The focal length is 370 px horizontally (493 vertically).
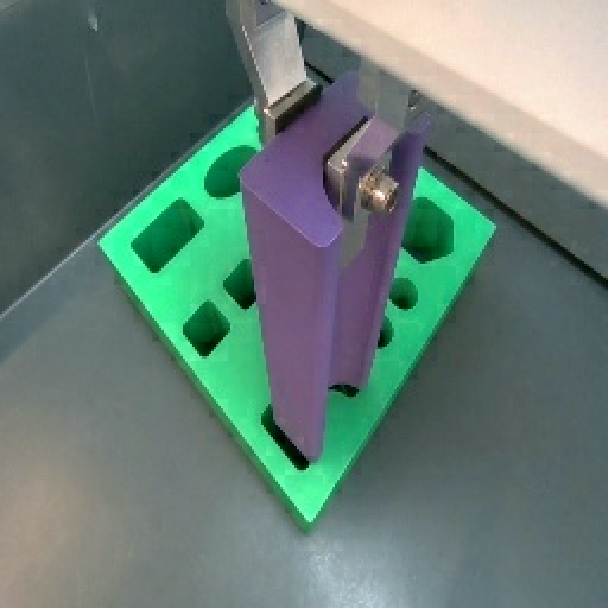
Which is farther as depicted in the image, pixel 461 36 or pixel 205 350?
pixel 205 350

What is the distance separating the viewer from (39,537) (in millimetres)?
254

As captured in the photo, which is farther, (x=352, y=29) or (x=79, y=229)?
(x=79, y=229)

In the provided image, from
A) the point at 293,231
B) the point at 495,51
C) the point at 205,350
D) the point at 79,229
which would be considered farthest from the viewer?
the point at 79,229

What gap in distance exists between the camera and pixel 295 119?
0.13 meters

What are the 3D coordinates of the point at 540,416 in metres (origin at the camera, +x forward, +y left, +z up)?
(0.287, -0.190, -0.066)

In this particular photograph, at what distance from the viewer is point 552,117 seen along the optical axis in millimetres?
61

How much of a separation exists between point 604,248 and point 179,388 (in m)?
0.38

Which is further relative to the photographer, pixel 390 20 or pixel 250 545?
pixel 250 545

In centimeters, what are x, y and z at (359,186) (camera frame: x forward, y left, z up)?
(11.2, -1.9, 2.7)

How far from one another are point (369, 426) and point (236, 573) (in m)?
0.12

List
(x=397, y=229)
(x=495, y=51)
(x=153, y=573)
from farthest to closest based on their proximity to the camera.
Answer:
(x=153, y=573)
(x=397, y=229)
(x=495, y=51)

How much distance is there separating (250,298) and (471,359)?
0.19 meters

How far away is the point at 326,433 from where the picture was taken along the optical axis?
0.23 m

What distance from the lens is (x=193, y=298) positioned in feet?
0.89

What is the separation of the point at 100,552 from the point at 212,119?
0.33 meters

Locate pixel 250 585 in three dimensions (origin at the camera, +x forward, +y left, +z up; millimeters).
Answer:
(243, 31, -140)

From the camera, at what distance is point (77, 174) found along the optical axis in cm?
33.1

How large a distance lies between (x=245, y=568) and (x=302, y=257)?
196mm

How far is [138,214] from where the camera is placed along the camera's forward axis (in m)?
0.30

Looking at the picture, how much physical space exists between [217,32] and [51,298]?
0.25m

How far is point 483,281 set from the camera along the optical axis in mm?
336

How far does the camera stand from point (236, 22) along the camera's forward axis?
0.11 meters
